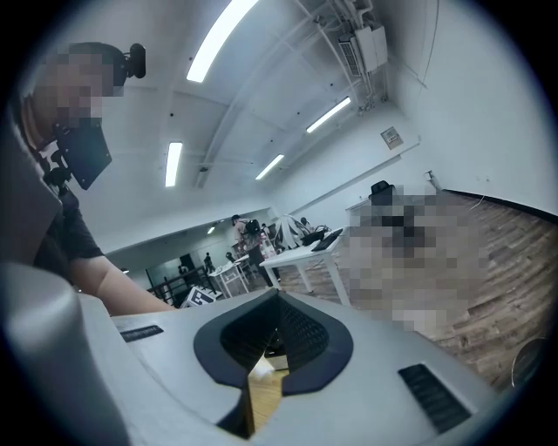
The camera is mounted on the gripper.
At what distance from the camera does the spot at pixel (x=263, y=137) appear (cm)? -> 336.9 cm
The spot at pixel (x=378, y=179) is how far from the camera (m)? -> 3.310 m
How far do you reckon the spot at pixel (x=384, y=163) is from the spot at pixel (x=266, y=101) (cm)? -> 362.1 cm
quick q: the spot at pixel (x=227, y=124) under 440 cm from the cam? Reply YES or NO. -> YES
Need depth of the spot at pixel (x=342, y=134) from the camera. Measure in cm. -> 357.4 cm
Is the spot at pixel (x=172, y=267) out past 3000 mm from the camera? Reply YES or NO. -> YES
